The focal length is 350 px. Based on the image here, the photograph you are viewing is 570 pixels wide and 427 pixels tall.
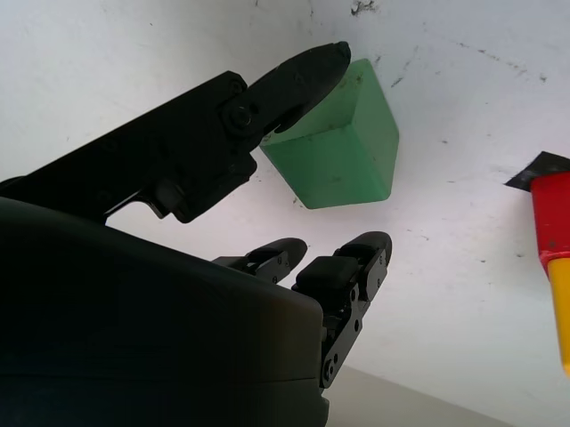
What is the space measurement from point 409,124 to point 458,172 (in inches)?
1.76

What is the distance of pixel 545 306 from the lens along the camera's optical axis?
0.965 feet

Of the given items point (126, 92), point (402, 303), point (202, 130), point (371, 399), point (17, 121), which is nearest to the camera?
point (202, 130)

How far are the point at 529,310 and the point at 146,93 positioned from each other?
1.162ft

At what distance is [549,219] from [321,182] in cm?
11.3

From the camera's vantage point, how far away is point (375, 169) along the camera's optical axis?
0.156m

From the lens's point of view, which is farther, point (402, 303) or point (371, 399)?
point (371, 399)

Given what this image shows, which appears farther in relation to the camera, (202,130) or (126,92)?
(126,92)

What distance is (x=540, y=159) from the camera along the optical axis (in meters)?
0.180

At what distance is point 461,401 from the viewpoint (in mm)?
620

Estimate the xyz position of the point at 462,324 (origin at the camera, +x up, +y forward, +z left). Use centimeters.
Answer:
(-11.6, 36.7, -18.0)

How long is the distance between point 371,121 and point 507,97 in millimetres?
64

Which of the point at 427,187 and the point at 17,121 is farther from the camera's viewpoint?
the point at 17,121

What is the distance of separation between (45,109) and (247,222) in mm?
185

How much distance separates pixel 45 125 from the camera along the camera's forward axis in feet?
0.954

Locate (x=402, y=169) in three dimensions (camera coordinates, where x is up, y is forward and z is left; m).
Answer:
(0.028, 0.215, -0.067)

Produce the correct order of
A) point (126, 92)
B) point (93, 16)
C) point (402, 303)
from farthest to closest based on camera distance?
point (402, 303)
point (126, 92)
point (93, 16)

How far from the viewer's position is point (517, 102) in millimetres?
160

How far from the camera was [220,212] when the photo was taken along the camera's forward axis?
0.326 m

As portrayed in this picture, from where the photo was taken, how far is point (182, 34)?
185 millimetres

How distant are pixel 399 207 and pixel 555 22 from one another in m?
0.134

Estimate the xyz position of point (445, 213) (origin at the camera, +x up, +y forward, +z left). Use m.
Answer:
(0.001, 0.235, -0.103)

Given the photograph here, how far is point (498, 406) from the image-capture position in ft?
1.889
